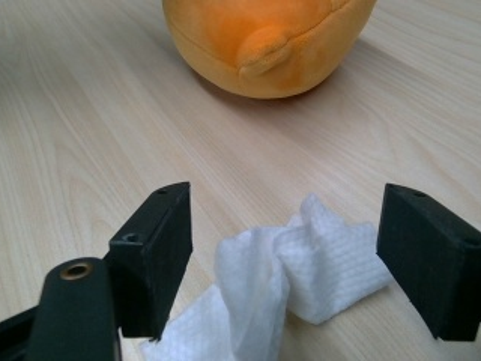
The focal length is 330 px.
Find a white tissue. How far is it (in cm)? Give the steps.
Position in the image: (304, 266)
Opposite edges: (224, 240), (282, 326)
Apparent size = sqrt((282 - 224)^2 + (326 - 240)^2) = 104 px
Actual size ≈ 3.9 cm
Distance from the camera = focal length * actual size / apparent size = 330 * 3.9 / 104 = 12.4 cm
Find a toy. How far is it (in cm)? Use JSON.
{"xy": [266, 47], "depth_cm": 18.0}
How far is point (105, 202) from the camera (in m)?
0.204
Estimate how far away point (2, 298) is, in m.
0.173
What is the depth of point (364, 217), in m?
0.178
